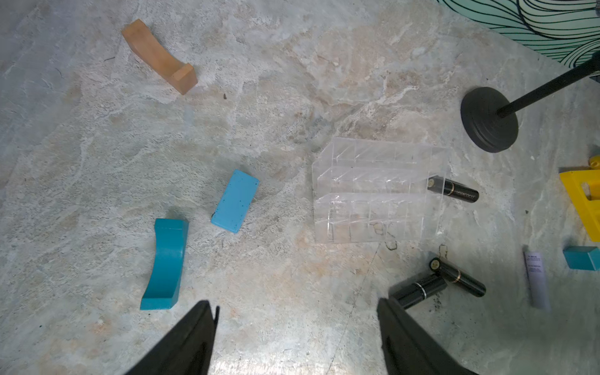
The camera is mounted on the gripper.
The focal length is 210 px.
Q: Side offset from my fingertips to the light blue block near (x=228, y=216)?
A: Left 67 mm.
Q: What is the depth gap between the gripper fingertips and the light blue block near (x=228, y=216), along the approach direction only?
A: 113 mm.
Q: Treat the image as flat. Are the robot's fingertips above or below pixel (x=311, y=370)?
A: Above.
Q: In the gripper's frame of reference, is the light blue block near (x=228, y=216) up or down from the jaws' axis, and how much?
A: Down 27 mm.
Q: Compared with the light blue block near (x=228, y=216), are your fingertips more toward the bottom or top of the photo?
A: Bottom.
